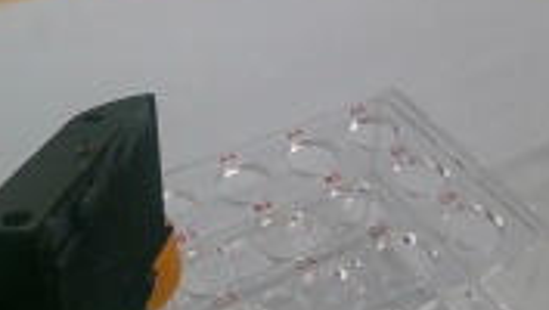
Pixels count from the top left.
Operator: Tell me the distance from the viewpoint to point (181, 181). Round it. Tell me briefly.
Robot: Close to 20 cm.
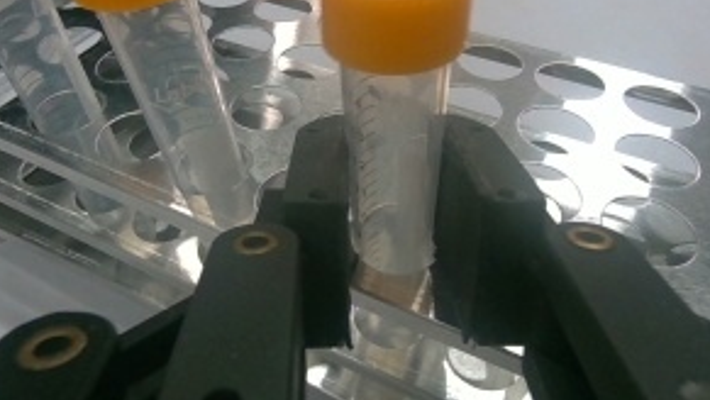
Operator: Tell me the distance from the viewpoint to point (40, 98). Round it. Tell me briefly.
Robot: Close to 13 cm.
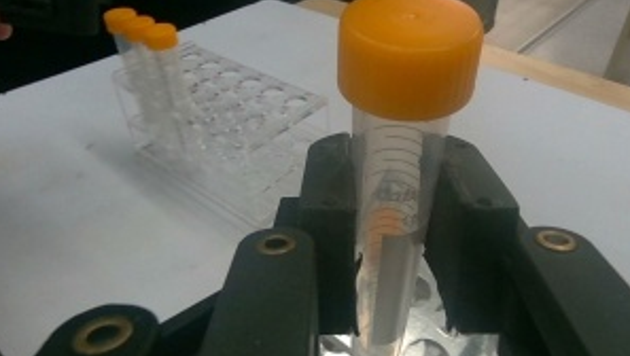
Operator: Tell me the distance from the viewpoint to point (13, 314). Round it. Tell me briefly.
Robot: Close to 29 cm.
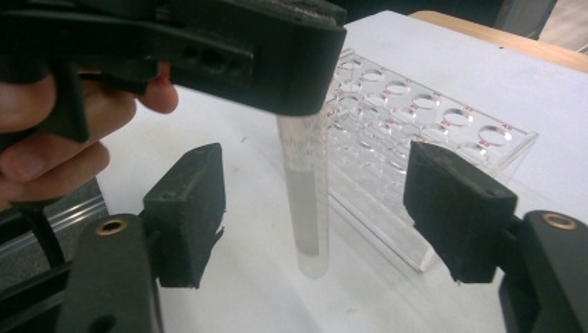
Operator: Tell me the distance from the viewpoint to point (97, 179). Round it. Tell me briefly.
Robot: Close to 27 cm.
